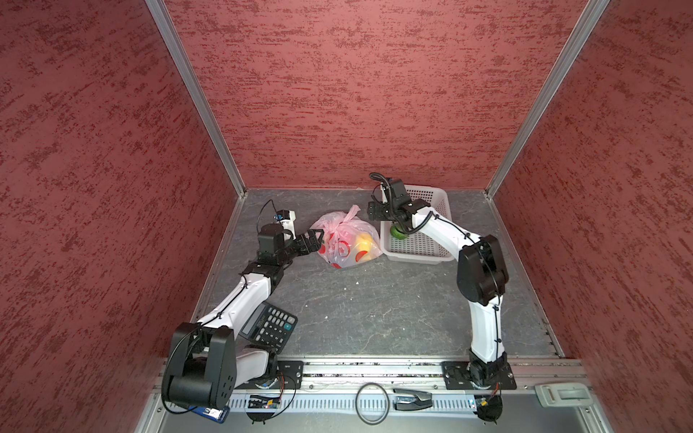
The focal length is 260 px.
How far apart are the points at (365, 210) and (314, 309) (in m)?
0.478
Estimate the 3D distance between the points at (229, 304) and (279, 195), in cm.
77.6
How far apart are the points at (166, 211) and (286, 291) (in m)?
0.447
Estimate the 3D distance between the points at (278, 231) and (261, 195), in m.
0.614
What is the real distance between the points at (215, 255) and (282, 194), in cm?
38.2
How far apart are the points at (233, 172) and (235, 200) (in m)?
0.146
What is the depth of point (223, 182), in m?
1.117
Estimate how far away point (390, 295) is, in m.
0.916
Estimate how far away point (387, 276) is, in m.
0.961
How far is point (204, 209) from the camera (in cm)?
98.2
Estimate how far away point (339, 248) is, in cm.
94.3
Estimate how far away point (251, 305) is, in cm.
53.9
